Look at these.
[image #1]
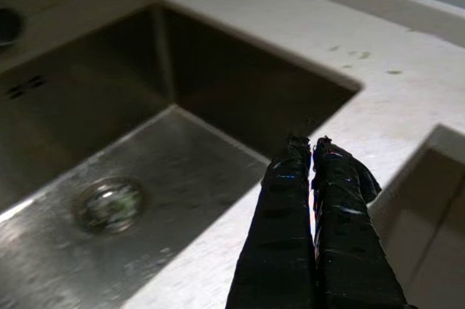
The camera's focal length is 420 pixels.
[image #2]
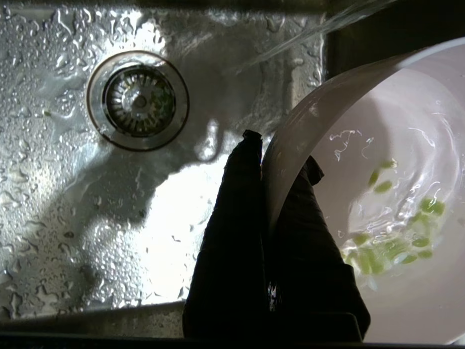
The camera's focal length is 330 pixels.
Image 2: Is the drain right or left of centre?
left
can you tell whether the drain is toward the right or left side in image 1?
left
